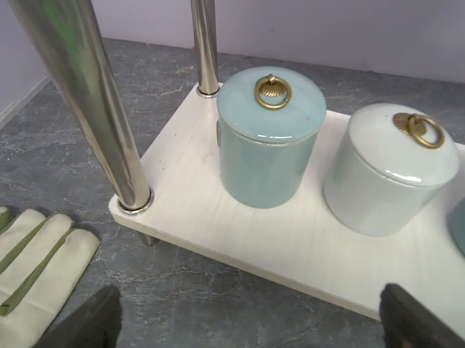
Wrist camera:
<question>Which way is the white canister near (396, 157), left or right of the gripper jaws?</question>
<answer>right</answer>
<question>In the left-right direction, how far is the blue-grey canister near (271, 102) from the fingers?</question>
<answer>1.8 centimetres to the right</answer>
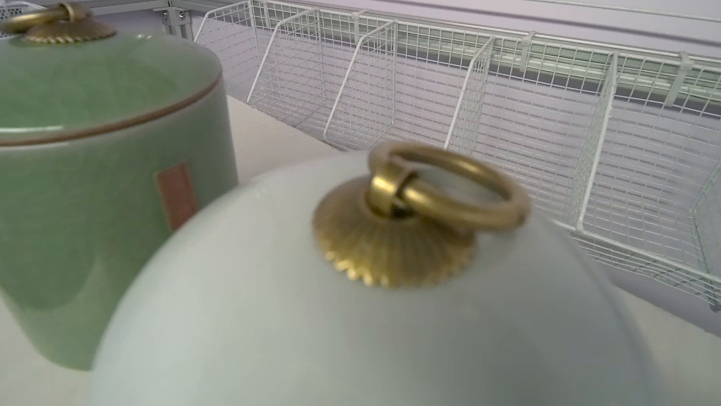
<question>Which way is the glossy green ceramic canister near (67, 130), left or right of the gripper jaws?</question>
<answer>left</answer>
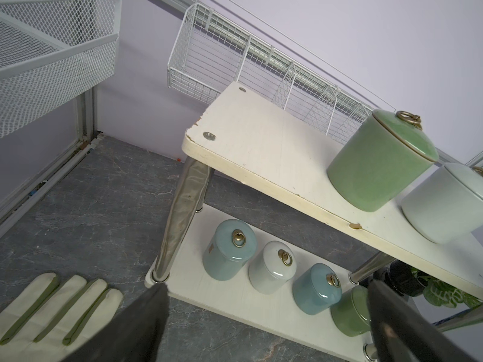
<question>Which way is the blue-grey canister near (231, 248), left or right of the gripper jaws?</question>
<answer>left</answer>
